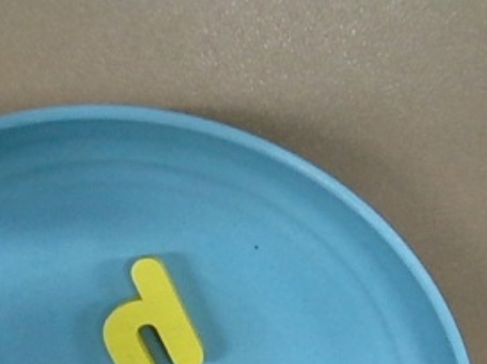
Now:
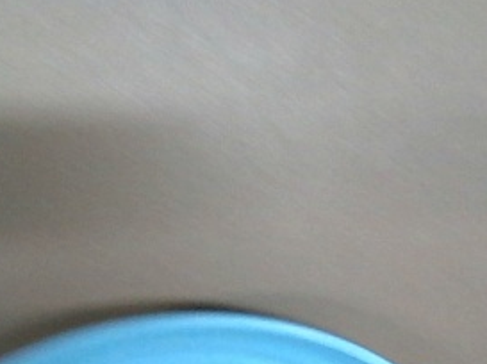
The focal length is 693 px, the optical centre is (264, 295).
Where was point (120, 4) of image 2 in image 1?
out of view
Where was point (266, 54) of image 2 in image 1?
out of view
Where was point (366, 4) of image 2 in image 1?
out of view
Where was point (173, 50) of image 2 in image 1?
out of view
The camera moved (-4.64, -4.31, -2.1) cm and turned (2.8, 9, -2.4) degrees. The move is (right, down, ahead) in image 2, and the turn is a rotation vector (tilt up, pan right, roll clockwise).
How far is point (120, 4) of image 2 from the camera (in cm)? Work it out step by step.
Same point in image 1: out of view, so can't triangulate
Estimated depth ≈ 16.9 cm
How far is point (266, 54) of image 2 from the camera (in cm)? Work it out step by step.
Same point in image 1: out of view, so can't triangulate
Estimated depth ≈ 18.0 cm
